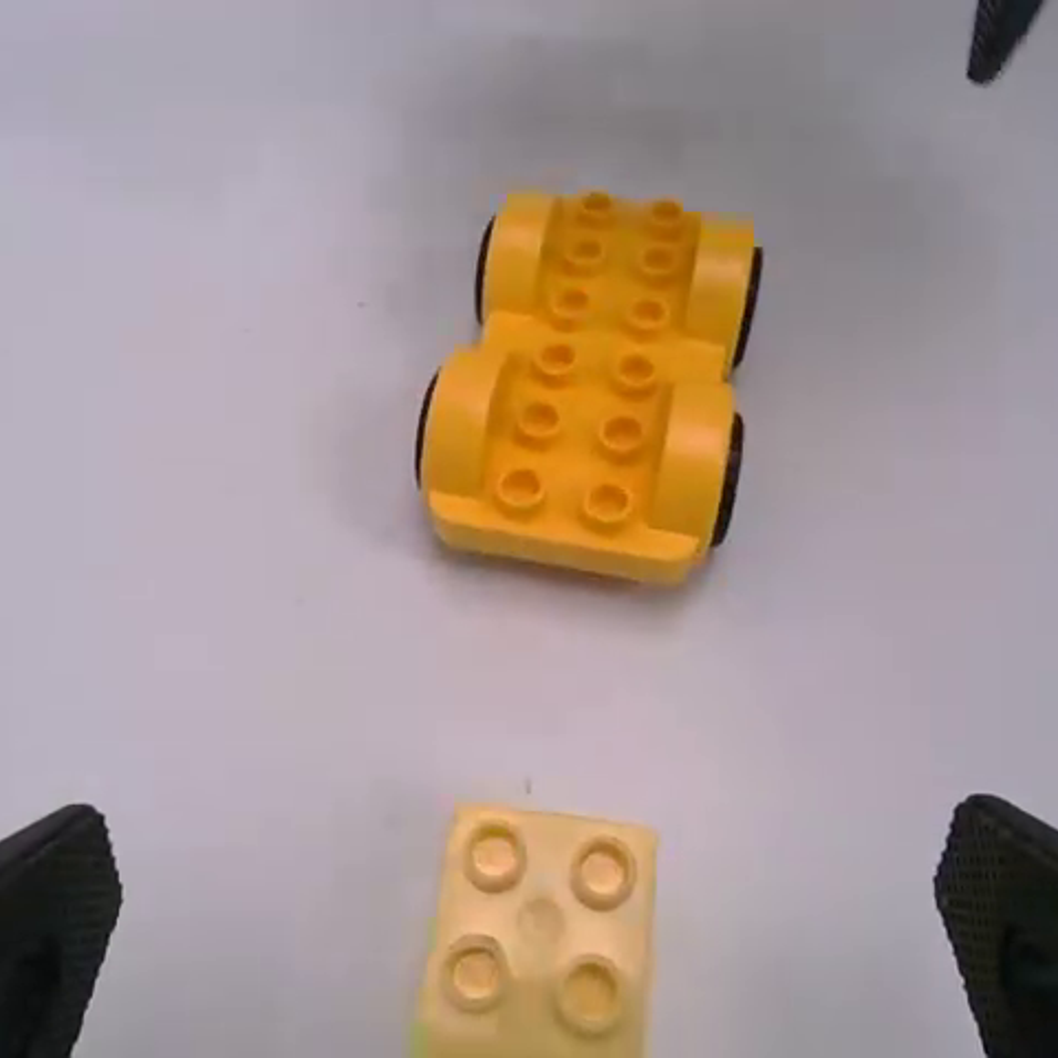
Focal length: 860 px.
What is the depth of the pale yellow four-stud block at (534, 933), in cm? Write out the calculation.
Actual span ~ 3.1 cm
Opposite edges: (433, 929), (651, 939)
Span in the image = sqrt((651 - 433)**2 + (939 - 929)**2) = 218 px
Depth = focal length * actual span / span in the image = 860 * 3.1 / 218 = 12.2 cm
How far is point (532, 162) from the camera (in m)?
0.244
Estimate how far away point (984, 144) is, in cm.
24.7
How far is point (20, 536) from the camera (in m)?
0.182
